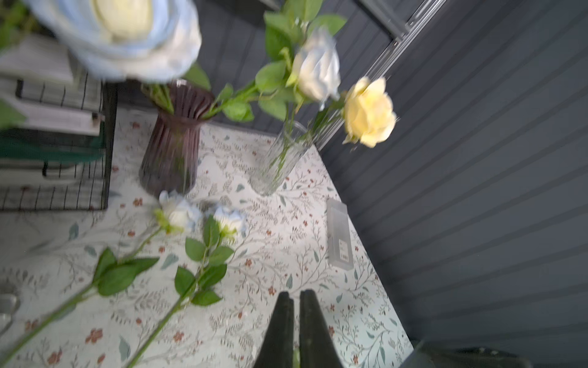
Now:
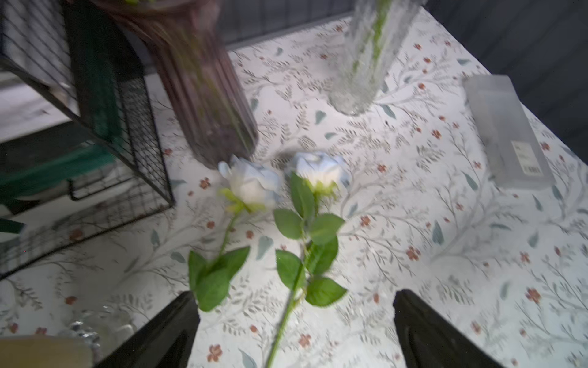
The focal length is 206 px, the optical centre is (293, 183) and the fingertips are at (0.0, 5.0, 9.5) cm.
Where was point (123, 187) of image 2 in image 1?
[67, 181]
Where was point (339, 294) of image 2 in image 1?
[216, 301]
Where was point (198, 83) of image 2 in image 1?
[172, 137]
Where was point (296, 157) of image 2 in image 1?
[216, 206]
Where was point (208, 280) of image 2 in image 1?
[117, 271]
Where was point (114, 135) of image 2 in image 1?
[100, 148]
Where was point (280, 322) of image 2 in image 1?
[162, 320]
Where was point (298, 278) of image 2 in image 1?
[189, 290]
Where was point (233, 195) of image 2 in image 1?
[162, 216]
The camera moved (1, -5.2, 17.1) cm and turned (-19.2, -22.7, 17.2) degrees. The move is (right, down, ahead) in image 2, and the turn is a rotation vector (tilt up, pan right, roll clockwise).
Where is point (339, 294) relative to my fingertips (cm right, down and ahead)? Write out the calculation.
In image 1: (216, 301)
Lens distortion: small
Without the rotation = (216, 301) rotated by (19.2, 22.7, -17.2) degrees = (327, 222)
Shift in y = 222 − 294 = -72 px
Pixels from centre = 222 − 183 = 39 px
Depth = (focal length × move down − pixels from centre × move ahead) ÷ shift = (206 × (-5.2) − 39 × 17.1) ÷ (-72) = (-1071.2 − 666.9) ÷ (-72) = -1738.1 ÷ (-72) = 24.1 cm
Right of the camera ≈ 5.4 cm
Down from the camera ≈ 12.1 cm
Offset = (right, down, depth) − fingertips = (5.4, 12.1, 24.1) − (0.0, 5.0, 9.5) = (5.4, 7.1, 14.6) cm
Between the fingers? no
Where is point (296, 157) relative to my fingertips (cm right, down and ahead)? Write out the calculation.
In image 1: (216, 206)
Lens distortion: small, but non-square pixels can throw off triangulation
Depth by eye ≈ 27.7 cm
Right of the camera ≈ 0.4 cm
Down from the camera ≈ -3.3 cm
Offset = (right, down, depth) − fingertips = (0.4, -3.3, 27.7) − (0.0, 5.0, 9.5) = (0.4, -8.3, 18.2) cm
Between the fingers? no
